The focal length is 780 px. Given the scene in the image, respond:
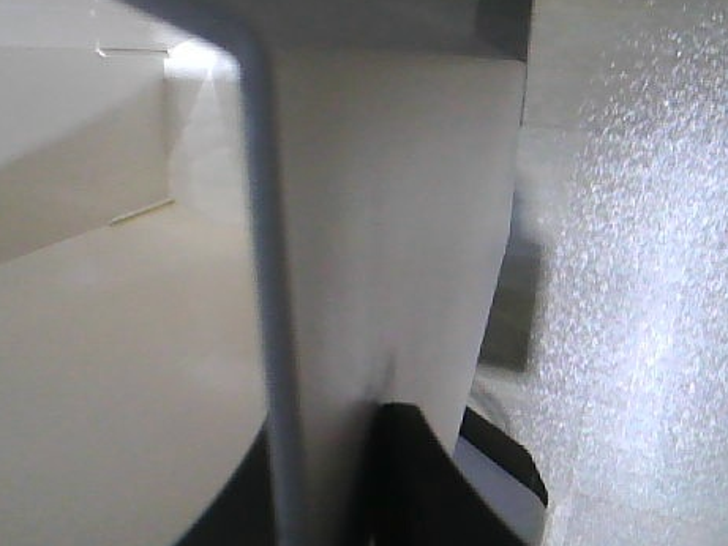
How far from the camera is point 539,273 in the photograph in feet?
2.318

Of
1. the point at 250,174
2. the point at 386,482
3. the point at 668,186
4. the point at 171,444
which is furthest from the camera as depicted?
the point at 668,186

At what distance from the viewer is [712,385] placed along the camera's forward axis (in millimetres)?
731

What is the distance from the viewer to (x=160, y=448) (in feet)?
0.979

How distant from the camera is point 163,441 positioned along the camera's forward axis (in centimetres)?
30.4

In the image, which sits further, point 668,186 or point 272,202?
point 668,186

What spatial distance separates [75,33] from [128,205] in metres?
0.134

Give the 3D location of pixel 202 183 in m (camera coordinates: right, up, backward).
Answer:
(-0.125, 0.070, -0.608)

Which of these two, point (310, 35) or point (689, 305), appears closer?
point (310, 35)

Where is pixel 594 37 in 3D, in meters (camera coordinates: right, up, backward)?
(0.193, 0.198, -0.667)

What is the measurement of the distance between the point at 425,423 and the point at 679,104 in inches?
23.56

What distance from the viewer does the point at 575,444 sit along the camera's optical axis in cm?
75.4

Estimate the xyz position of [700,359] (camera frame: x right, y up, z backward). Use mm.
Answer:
(307, -79, -733)

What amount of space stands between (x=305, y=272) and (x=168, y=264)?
43.4cm

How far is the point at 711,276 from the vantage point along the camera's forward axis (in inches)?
28.41

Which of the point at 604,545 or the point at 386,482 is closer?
the point at 386,482

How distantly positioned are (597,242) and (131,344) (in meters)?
0.424

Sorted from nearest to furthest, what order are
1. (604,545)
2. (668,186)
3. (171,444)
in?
(171,444)
(668,186)
(604,545)

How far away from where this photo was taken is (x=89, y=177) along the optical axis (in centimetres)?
50.1

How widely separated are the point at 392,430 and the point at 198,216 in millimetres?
522

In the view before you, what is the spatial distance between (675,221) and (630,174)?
0.052 metres

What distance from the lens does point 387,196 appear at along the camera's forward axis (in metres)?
0.129

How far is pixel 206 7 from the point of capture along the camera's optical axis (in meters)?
0.083
